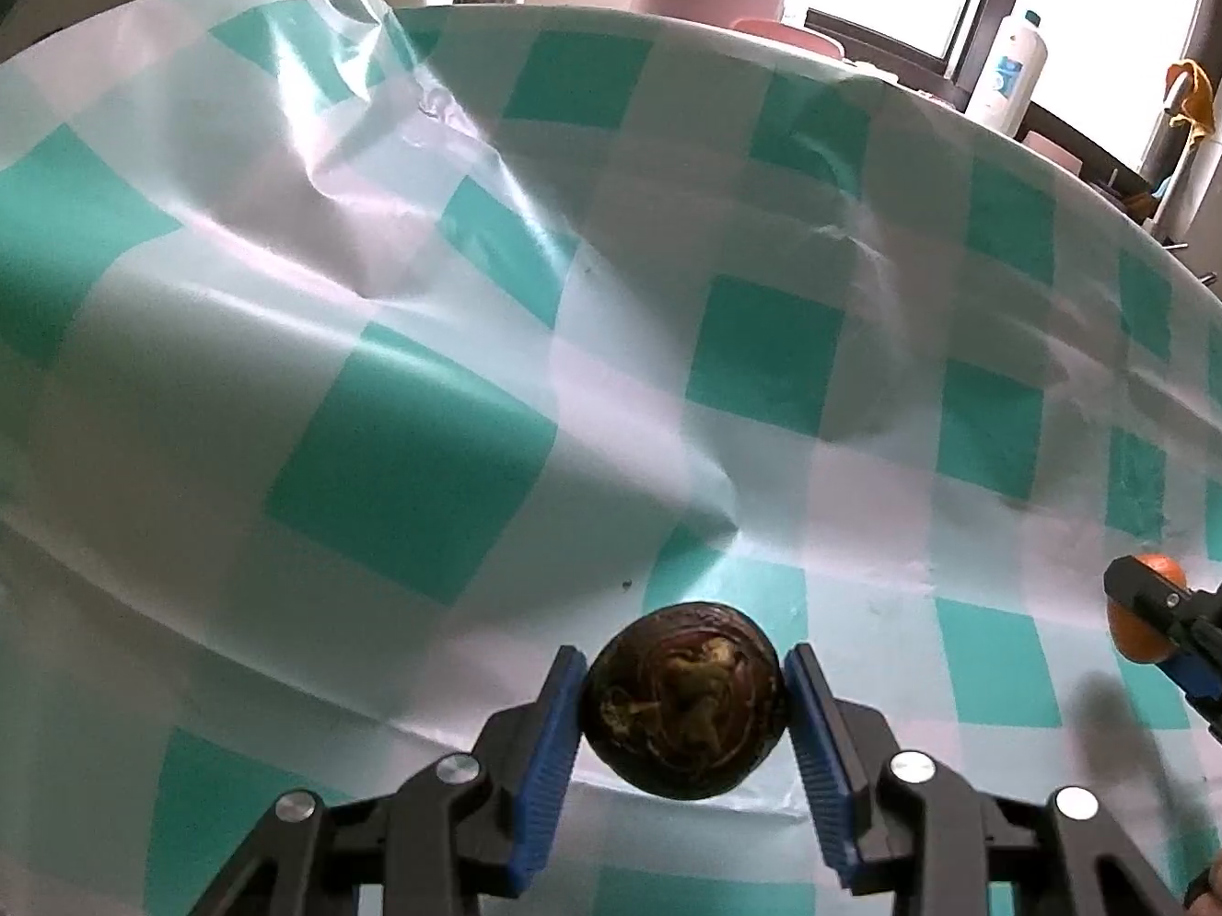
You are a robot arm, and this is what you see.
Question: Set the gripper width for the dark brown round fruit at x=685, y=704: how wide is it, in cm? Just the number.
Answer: 4.3

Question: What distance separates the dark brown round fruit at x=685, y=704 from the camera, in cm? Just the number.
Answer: 10.4

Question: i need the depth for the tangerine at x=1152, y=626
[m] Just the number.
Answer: 0.156

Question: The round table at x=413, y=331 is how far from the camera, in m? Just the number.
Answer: 0.118

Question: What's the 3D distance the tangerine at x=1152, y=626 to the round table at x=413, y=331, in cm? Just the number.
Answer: 25.5

